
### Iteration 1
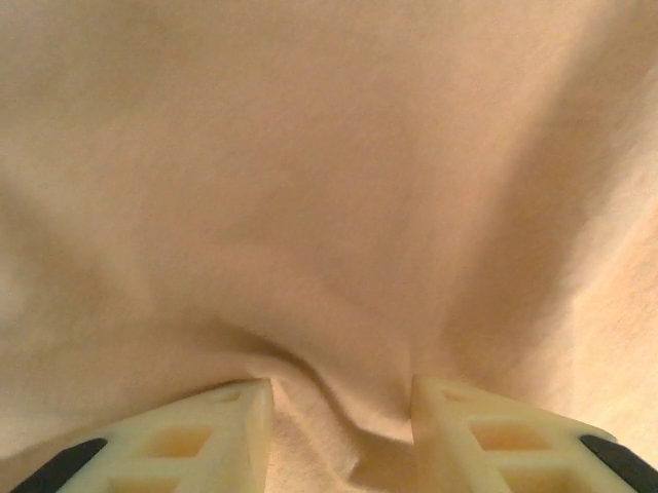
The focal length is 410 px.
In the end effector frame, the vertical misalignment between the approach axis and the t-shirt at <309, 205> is 45 millimeters up.

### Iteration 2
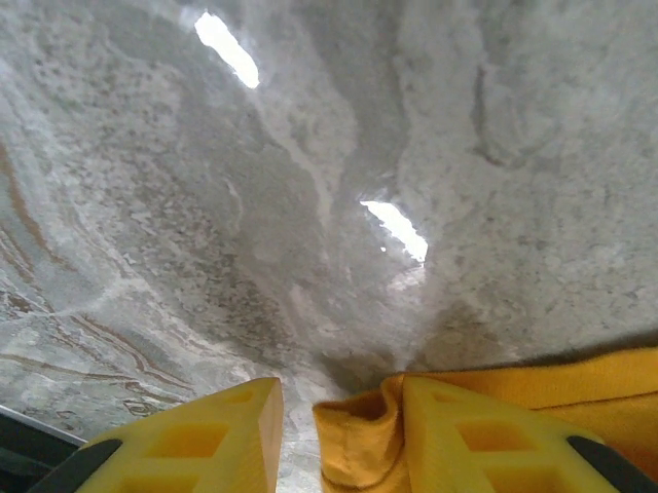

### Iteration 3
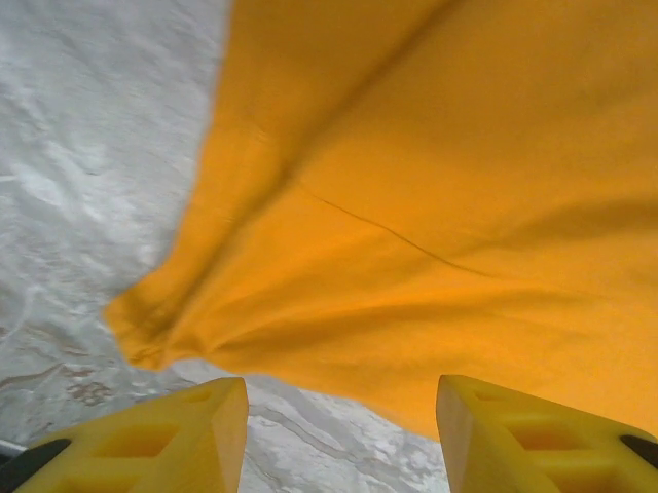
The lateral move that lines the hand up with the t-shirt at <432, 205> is 39 millimeters to the right.
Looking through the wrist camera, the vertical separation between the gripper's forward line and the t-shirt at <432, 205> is 15 millimeters up.
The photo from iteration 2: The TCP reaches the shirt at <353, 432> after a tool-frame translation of 3 millimeters to the right, 4 millimeters down and 6 millimeters back.
